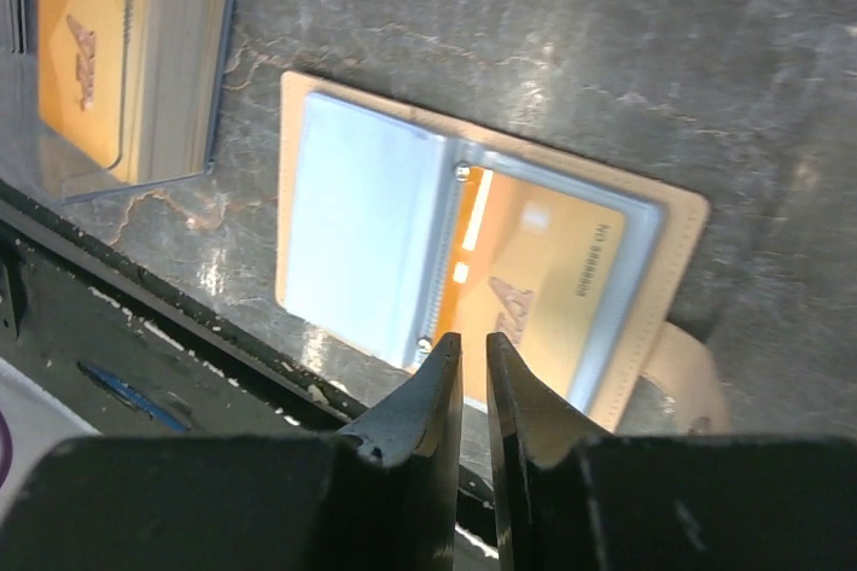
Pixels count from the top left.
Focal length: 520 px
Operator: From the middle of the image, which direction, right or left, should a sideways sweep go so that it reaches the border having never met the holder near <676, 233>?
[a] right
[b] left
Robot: [b] left
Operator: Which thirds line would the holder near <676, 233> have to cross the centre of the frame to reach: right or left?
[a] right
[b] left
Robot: [b] left
